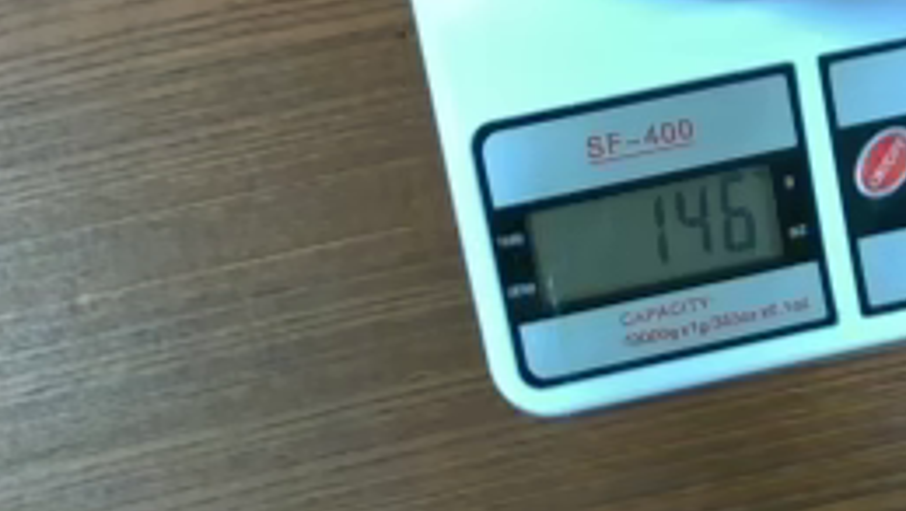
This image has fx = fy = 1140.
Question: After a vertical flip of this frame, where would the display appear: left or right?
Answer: Right.

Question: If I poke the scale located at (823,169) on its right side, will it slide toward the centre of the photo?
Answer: Yes.

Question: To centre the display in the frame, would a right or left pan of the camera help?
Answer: Right.

